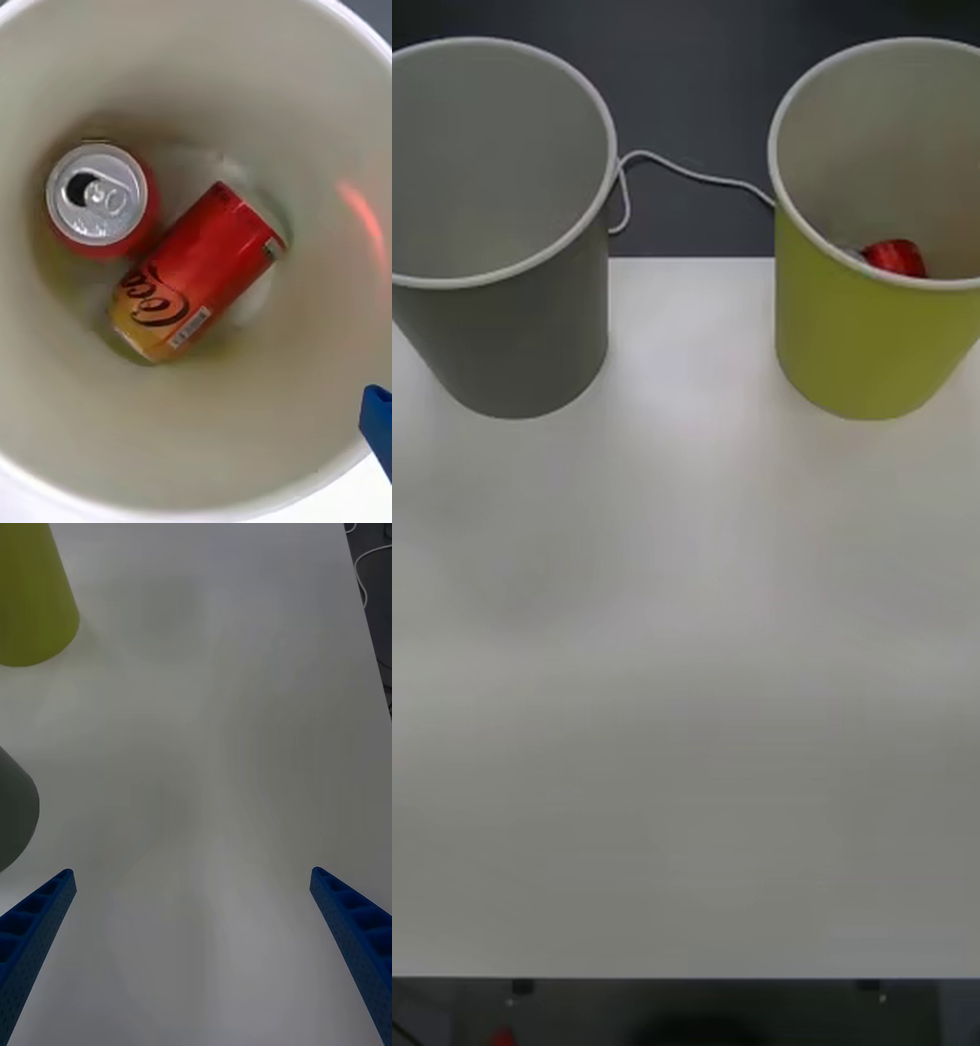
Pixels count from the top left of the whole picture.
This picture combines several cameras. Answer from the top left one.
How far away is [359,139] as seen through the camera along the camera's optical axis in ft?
0.816

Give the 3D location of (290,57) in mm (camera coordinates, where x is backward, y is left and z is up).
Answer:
(-242, -39, 85)

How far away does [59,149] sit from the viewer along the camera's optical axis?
328mm

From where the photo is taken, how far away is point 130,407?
0.995 feet

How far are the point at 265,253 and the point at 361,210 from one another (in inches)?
4.21

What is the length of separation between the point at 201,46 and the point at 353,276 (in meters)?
0.128

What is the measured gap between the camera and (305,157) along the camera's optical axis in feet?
0.998

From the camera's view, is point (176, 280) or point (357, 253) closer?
point (357, 253)

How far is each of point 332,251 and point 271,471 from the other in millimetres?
125

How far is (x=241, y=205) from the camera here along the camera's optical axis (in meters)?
0.365

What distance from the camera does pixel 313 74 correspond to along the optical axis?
244 mm

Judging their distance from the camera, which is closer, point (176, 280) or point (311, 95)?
point (311, 95)

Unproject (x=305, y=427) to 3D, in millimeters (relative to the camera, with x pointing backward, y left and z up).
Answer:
(-241, -44, -67)

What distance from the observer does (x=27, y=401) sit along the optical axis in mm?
255

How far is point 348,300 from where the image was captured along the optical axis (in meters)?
0.281

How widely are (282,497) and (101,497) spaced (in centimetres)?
6.5

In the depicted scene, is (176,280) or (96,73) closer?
(96,73)

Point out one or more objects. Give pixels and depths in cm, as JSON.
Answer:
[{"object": "green bin", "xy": [169, 61], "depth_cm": 27.5}]
